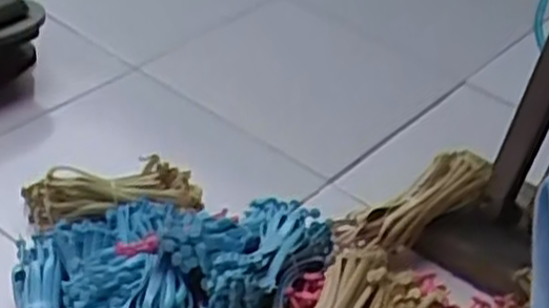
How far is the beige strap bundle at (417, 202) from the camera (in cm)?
107.4
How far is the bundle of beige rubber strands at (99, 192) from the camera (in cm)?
108.6
